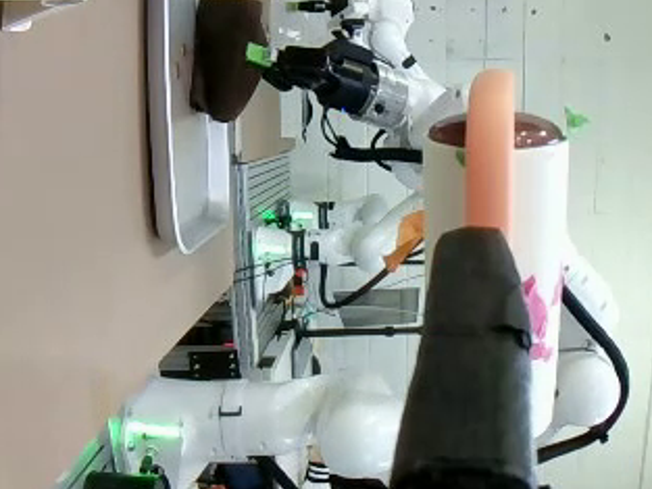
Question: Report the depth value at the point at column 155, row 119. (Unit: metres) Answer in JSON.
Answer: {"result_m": 0.777}

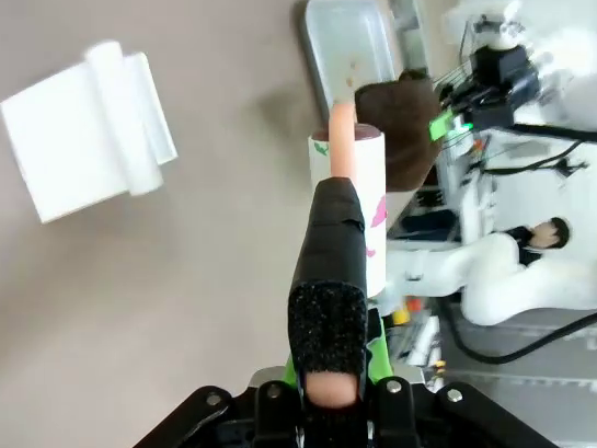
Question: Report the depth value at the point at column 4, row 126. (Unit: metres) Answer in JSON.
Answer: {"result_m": 0.242}

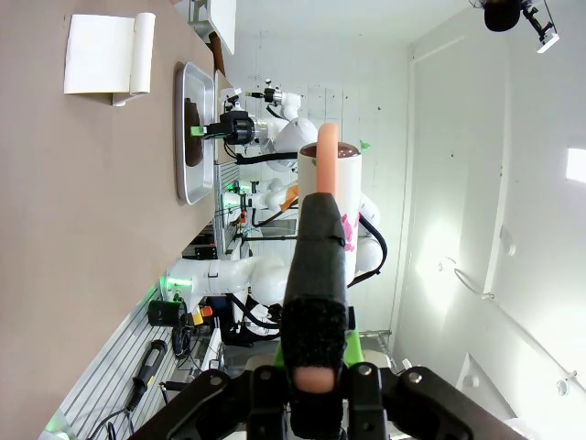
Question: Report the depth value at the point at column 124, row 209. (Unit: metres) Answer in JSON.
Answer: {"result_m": 0.485}

